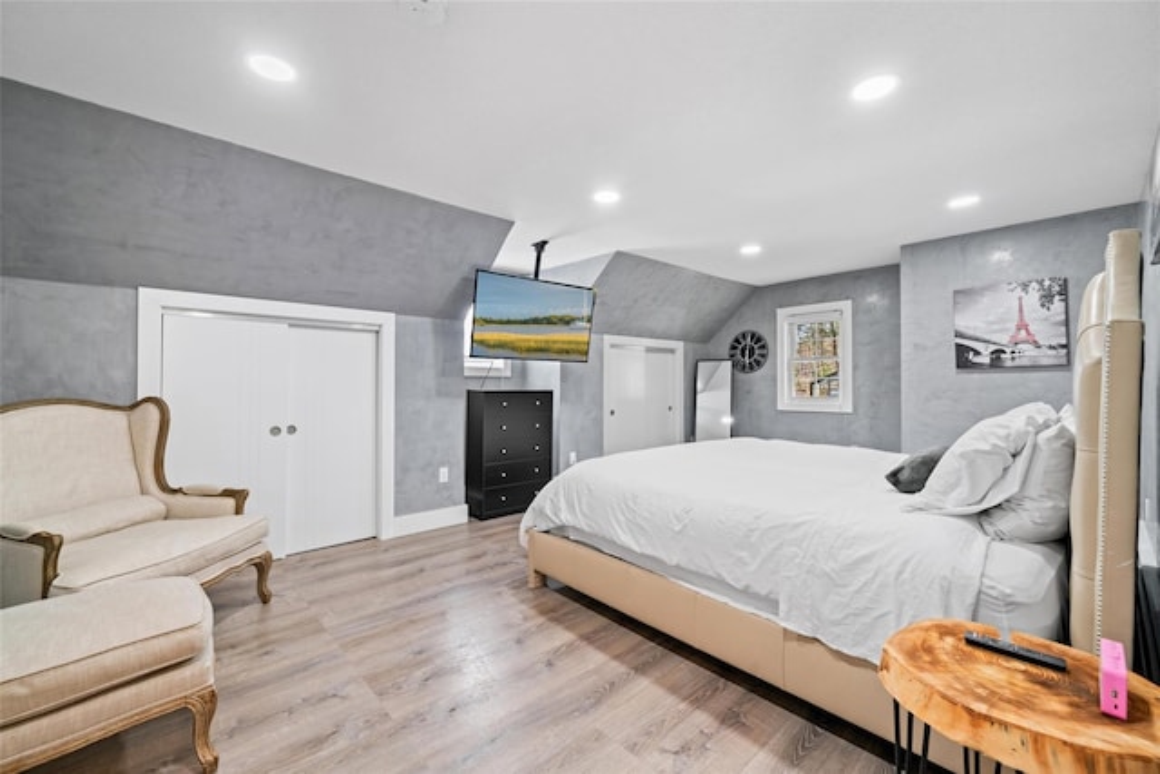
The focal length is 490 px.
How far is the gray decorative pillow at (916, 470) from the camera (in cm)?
211.9
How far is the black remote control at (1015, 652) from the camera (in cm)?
113.5
